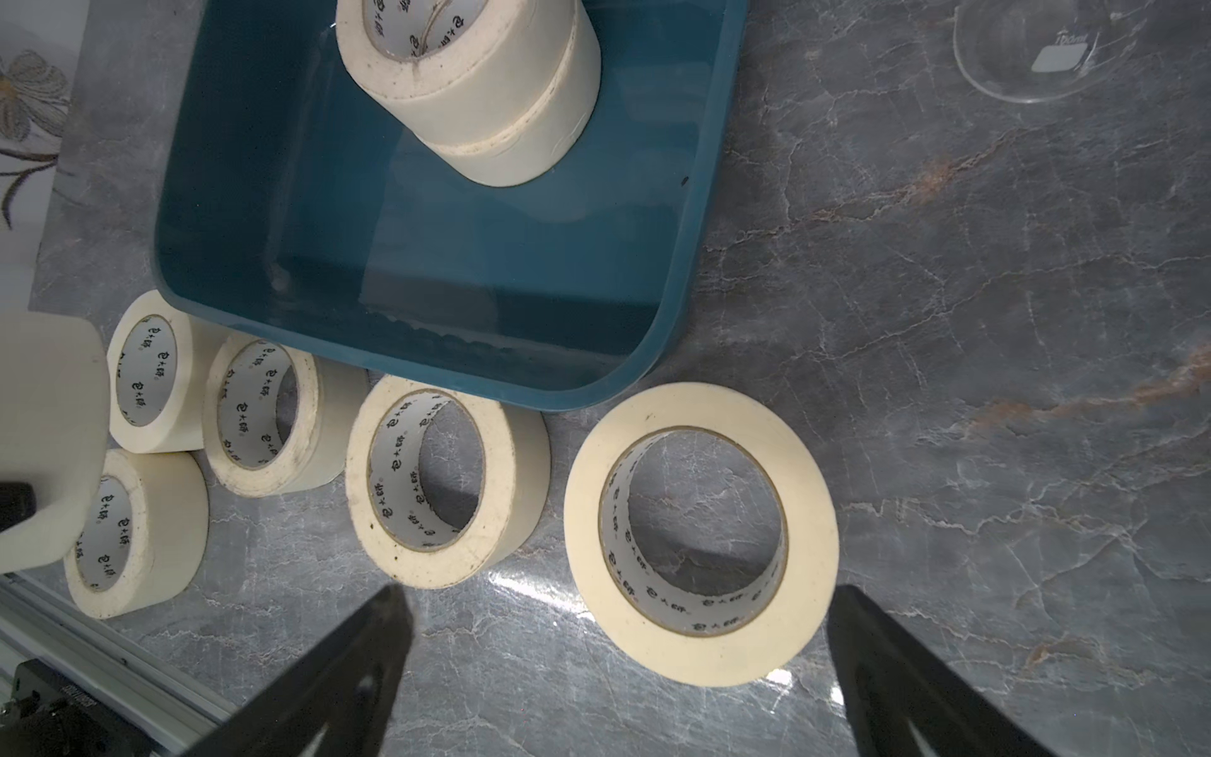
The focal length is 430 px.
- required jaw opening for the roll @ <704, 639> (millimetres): 113
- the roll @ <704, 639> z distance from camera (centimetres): 17.3
